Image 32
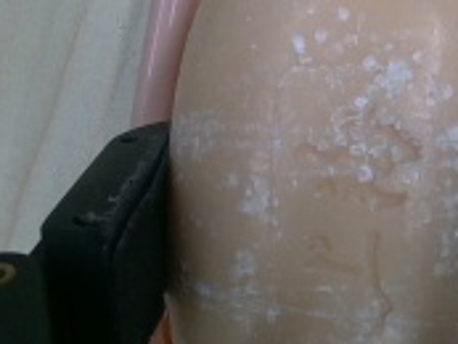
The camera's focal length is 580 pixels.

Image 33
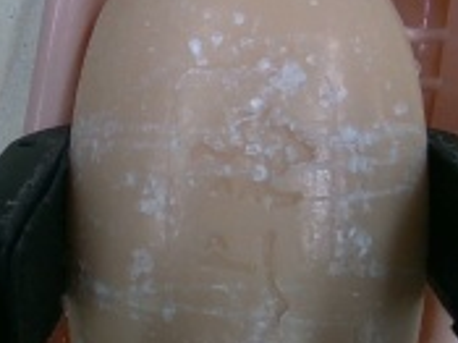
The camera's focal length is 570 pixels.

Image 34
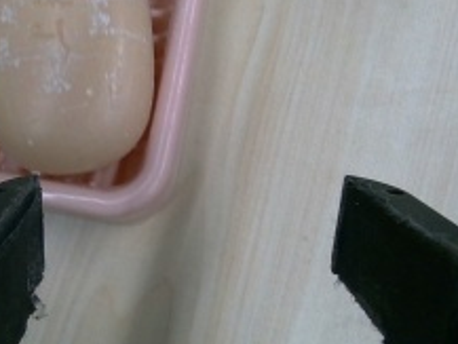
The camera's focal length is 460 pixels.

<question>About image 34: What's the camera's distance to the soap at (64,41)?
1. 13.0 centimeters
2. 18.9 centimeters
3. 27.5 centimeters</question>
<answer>1. 13.0 centimeters</answer>
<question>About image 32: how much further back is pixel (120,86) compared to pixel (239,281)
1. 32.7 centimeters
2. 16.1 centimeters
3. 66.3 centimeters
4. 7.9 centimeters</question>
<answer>4. 7.9 centimeters</answer>
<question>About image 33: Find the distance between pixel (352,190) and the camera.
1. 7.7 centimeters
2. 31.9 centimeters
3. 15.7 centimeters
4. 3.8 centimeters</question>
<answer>1. 7.7 centimeters</answer>
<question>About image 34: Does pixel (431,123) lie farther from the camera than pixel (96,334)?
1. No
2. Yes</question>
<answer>2. Yes</answer>
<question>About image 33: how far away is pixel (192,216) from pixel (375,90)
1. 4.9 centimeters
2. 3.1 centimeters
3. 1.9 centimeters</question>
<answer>2. 3.1 centimeters</answer>
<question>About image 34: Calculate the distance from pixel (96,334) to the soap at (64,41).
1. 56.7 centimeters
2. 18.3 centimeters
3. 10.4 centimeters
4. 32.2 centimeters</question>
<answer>3. 10.4 centimeters</answer>
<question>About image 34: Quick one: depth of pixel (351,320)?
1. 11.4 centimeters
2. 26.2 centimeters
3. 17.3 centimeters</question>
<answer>3. 17.3 centimeters</answer>
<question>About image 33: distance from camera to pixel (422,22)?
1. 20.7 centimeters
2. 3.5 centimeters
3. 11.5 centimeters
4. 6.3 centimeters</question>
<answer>3. 11.5 centimeters</answer>
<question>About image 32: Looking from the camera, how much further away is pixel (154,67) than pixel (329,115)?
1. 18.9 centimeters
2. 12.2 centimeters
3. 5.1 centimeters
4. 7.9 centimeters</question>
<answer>3. 5.1 centimeters</answer>
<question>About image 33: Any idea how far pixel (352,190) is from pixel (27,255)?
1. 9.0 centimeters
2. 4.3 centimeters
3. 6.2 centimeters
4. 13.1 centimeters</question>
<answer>2. 4.3 centimeters</answer>
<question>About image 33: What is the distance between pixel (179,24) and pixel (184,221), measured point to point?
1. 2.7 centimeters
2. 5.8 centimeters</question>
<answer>1. 2.7 centimeters</answer>
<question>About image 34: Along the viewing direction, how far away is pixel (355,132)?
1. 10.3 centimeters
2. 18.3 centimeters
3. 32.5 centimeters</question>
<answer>2. 18.3 centimeters</answer>
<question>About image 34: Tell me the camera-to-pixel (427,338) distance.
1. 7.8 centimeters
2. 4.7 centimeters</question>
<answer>1. 7.8 centimeters</answer>
